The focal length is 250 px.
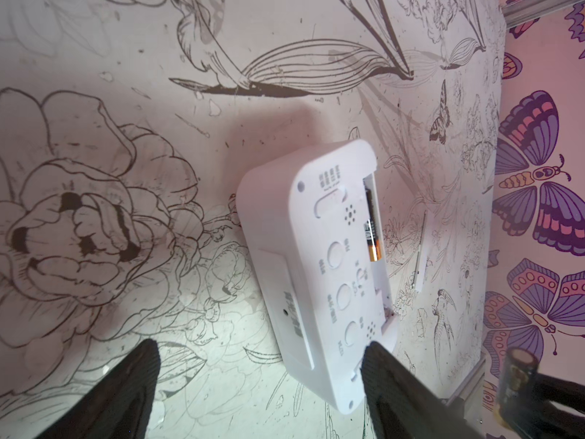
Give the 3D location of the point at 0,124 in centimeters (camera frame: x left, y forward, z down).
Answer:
(9.7, 7.0, -3.0)

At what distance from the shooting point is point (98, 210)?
91 millimetres

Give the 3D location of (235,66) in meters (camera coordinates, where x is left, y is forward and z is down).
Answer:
(0.032, 0.131, -0.078)

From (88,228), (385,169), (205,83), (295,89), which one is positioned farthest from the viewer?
(385,169)

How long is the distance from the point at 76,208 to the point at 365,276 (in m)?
0.142

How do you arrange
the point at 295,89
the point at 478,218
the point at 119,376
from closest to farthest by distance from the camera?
the point at 119,376
the point at 295,89
the point at 478,218

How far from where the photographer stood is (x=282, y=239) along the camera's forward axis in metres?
0.109

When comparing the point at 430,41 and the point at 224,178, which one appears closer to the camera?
the point at 224,178

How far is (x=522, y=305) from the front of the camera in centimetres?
61.0

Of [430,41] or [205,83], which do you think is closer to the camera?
[205,83]

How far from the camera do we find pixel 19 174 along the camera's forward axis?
7.4 cm

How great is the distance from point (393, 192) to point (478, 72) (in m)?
0.368

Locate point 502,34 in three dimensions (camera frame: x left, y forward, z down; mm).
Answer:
(-447, 588, -375)

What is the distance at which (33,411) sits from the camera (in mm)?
80

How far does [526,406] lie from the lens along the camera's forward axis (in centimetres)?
12.4

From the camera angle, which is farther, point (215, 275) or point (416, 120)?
point (416, 120)

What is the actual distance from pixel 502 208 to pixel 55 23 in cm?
79.7

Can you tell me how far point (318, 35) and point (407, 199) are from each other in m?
0.191

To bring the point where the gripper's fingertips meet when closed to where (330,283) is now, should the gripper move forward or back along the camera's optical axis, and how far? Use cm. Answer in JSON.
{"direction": "forward", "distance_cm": 2.8}

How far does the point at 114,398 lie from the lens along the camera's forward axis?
6.0cm

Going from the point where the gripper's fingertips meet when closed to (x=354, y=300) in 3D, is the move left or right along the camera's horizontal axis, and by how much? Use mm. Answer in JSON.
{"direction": "right", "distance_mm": 44}

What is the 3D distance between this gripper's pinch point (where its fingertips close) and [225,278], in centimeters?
5.1

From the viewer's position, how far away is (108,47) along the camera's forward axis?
89 millimetres

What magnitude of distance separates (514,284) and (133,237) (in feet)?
2.538

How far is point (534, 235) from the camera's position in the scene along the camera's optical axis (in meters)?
0.599

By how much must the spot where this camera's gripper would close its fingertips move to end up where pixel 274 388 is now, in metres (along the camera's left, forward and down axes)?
(0.001, 0.073, 0.058)

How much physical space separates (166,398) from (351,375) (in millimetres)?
99
